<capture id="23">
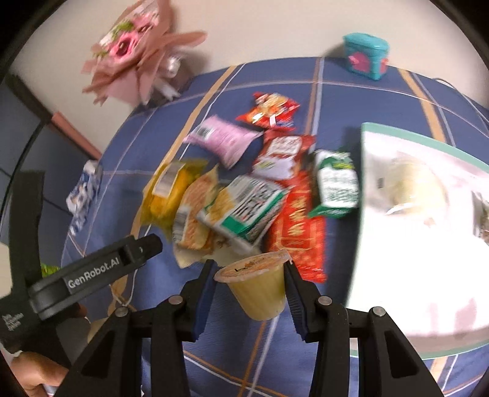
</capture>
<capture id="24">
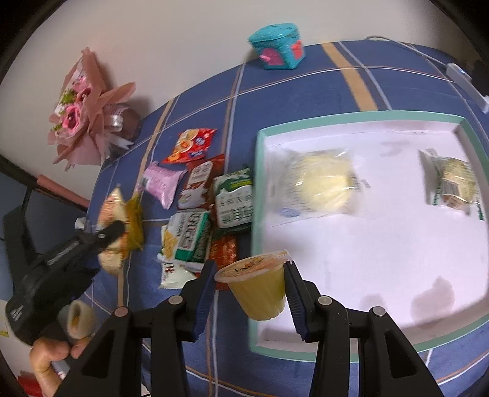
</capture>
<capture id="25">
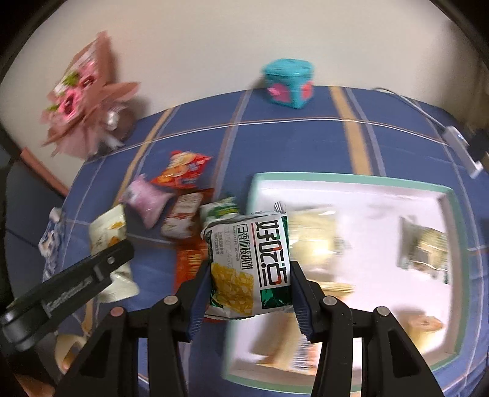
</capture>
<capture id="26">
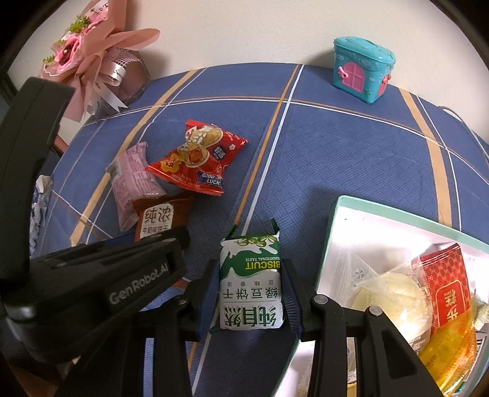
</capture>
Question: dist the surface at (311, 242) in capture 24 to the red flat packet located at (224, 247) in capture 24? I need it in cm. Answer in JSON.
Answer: {"estimate_cm": 9.0}

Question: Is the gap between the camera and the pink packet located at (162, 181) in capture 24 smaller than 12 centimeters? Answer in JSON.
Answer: {"estimate": false}

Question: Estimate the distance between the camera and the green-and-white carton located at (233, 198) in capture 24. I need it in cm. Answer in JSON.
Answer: {"estimate_cm": 19.0}

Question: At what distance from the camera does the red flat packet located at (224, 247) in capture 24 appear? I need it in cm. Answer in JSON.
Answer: {"estimate_cm": 19.9}

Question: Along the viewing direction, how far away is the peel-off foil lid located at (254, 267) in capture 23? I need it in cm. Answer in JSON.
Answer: {"estimate_cm": 10.5}

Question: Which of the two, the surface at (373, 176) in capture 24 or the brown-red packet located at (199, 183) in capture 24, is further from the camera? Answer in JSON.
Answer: {"estimate": "brown-red packet located at (199, 183) in capture 24"}

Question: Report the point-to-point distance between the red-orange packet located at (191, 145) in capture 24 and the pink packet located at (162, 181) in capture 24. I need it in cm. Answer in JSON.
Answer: {"estimate_cm": 7.1}

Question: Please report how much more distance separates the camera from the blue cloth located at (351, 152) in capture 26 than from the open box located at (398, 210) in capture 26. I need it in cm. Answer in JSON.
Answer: {"estimate_cm": 5.6}

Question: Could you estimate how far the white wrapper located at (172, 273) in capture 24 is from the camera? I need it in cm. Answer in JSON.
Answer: {"estimate_cm": 21.1}

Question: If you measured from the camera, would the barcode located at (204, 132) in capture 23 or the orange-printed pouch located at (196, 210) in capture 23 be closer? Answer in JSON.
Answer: {"estimate": "orange-printed pouch"}

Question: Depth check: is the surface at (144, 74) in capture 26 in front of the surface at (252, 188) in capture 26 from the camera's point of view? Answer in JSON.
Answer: {"estimate": false}

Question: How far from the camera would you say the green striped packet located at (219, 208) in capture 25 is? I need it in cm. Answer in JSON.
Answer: {"estimate_cm": 21.5}

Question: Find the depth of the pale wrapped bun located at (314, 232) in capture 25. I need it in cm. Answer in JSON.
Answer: {"estimate_cm": 16.3}

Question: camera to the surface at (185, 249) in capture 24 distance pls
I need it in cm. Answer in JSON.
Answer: {"estimate_cm": 18.0}

